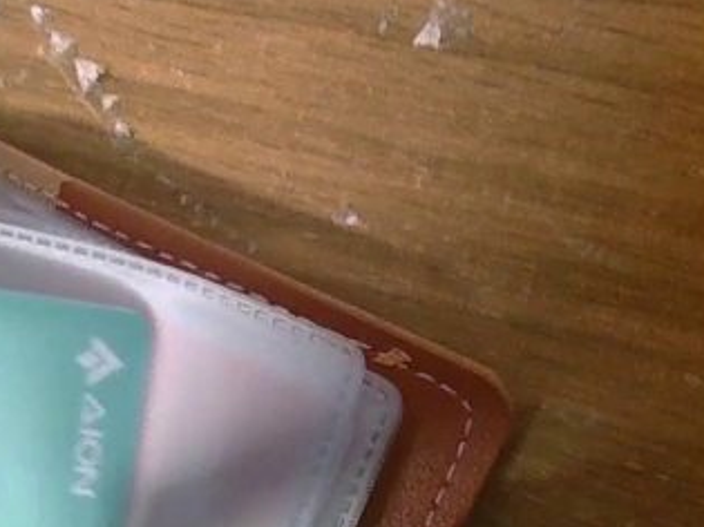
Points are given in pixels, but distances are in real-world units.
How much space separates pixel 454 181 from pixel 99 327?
4.1 cm

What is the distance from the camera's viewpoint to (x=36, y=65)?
108mm

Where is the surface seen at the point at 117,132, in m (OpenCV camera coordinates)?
(-0.029, -0.016, 0.105)

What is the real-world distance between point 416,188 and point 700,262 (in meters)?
0.029

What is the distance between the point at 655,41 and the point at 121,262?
2.32 inches

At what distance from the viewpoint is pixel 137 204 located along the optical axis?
0.105 meters

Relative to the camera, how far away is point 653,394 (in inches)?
3.59

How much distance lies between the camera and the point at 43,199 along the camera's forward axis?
0.104 meters

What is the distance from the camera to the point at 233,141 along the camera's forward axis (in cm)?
10.1

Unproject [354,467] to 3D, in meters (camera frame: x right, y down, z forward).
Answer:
(0.000, 0.022, 0.094)

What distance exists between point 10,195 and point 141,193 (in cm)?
1.6

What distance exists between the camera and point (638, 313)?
3.59 inches

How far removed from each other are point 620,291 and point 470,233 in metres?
0.016

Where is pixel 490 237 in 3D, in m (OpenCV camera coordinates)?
(0.014, -0.003, 0.094)

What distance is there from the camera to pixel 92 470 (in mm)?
94

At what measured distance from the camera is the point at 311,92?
9.8cm

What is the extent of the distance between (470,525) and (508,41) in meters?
0.052

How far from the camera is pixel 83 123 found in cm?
10.6
